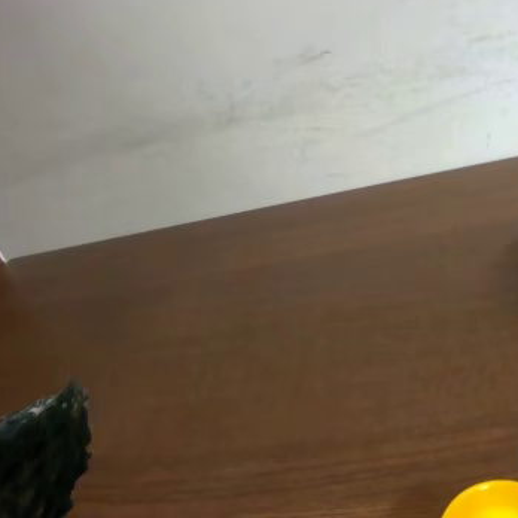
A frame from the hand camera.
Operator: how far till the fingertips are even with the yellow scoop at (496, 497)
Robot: Looks like 2.8 inches.
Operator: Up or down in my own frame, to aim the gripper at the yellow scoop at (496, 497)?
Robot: It's down.
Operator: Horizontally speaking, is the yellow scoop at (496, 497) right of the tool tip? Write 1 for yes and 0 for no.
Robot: 1
